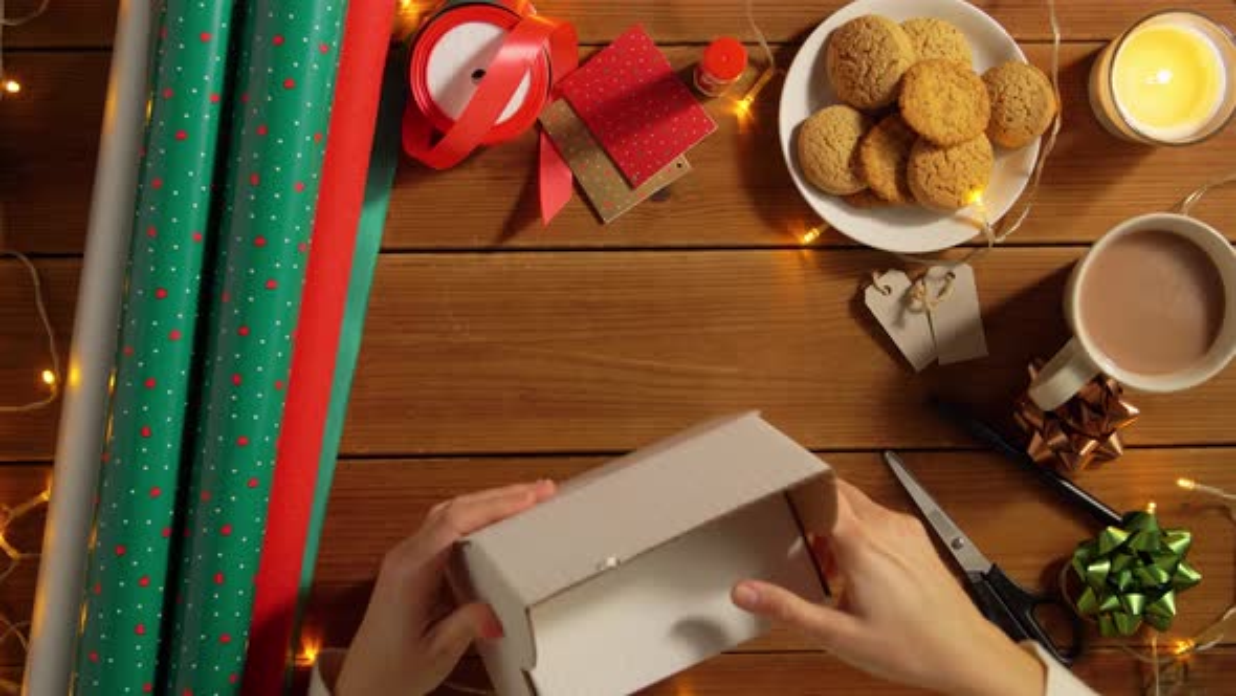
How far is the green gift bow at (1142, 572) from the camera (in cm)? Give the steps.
Opposite edges: (1071, 572), (1199, 572)
Actual size parallel to the image plane ≈ 10.0 cm
Size in pixels = 1199 - 1071 = 128 px
Focal length ≈ 1020 px
Depth = focal length · actual size / size in pixels = 1020 · 10.0 / 128 = 79.7 cm
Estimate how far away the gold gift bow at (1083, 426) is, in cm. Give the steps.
Opposite edges: (1025, 453), (1139, 411)
Actual size parallel to the image plane ≈ 9.6 cm
Size in pixels = √((1139 - 1025)² + (453 - 411)²) = 121 px
Depth = focal length · actual size / size in pixels = 1020 · 9.6 / 121 = 80.9 cm
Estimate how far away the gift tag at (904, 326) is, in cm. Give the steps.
Opposite edges: (873, 273), (936, 360)
Actual size parallel to the image plane ≈ 8.7 cm
Size in pixels = √((936 - 873)² + (360 - 273)²) = 107 px
Depth = focal length · actual size / size in pixels = 1020 · 8.7 / 107 = 82.9 cm
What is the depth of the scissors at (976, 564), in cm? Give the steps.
Opposite edges: (885, 465), (1084, 641)
Actual size parallel to the image plane ≈ 21.2 cm
Size in pixels = √((1084 - 885)² + (641 - 465)²) = 266 px
Depth = focal length · actual size / size in pixels = 1020 · 21.2 / 266 = 81.3 cm
